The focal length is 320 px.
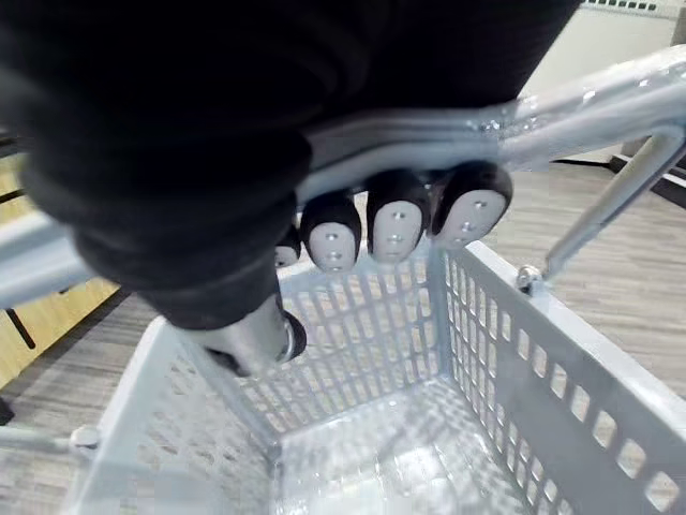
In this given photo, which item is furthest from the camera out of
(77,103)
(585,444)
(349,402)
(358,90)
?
(349,402)

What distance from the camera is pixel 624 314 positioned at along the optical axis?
0.962 m

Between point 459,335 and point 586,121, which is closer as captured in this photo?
point 586,121

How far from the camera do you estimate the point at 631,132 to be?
73 mm

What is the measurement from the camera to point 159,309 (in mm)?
67

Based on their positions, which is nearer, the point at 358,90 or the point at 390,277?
the point at 358,90

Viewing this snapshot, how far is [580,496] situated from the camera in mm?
173

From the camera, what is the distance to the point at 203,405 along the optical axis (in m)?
0.278

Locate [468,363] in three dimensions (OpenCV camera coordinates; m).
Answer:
(0.127, 0.088, 0.307)

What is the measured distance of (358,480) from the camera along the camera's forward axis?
1.021 ft

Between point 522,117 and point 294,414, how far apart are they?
341 millimetres

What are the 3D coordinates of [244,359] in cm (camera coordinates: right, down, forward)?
(-2.4, 2.4, 8.7)

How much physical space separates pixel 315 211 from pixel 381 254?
23 mm

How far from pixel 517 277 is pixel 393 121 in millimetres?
180

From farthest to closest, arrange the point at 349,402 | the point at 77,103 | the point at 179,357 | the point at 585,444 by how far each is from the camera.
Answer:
the point at 349,402
the point at 179,357
the point at 585,444
the point at 77,103

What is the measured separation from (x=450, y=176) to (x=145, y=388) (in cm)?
23.5

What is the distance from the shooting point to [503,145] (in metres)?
0.072

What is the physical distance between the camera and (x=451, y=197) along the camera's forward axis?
0.078 meters

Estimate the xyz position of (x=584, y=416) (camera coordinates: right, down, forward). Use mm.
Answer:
(116, 68, 150)

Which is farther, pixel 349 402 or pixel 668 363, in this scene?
pixel 668 363

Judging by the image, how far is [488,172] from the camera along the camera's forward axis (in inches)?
2.90

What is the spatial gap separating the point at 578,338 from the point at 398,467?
231 mm

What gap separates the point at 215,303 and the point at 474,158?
0.065 m
